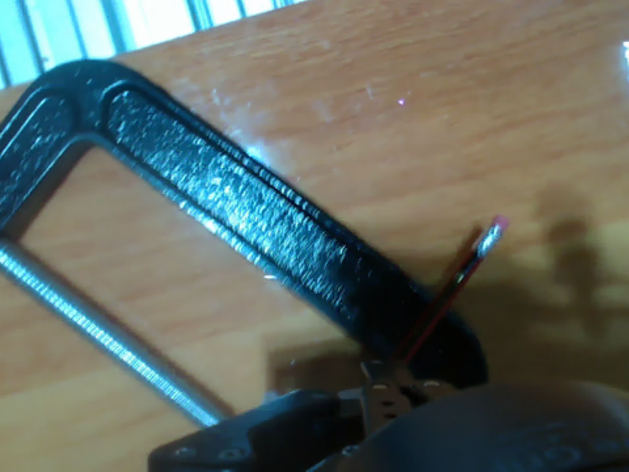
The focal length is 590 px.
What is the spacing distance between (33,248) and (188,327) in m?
0.096

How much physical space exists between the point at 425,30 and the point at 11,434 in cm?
31.7

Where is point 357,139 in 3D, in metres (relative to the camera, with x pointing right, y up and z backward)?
(0.023, 0.053, -0.325)

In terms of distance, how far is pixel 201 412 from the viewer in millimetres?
307

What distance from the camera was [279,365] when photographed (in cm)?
32.9

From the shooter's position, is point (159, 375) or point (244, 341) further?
point (244, 341)

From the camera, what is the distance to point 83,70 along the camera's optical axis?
30.6 cm

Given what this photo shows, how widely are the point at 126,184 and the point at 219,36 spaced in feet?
0.313

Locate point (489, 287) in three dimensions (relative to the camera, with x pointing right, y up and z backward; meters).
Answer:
(0.095, -0.028, -0.330)

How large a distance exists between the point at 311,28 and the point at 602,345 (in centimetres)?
23.4

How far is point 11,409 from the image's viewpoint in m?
0.322

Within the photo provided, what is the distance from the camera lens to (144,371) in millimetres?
305

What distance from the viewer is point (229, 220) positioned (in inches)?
12.27

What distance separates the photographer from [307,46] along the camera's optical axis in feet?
1.056

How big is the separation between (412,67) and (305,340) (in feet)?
0.523

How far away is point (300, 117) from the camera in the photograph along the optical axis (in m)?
0.323

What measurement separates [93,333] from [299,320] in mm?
109

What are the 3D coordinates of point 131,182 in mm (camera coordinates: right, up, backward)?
(-101, 29, -322)

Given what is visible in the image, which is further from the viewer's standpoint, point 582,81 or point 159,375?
point 582,81

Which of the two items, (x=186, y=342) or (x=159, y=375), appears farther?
(x=186, y=342)

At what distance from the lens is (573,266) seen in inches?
13.04
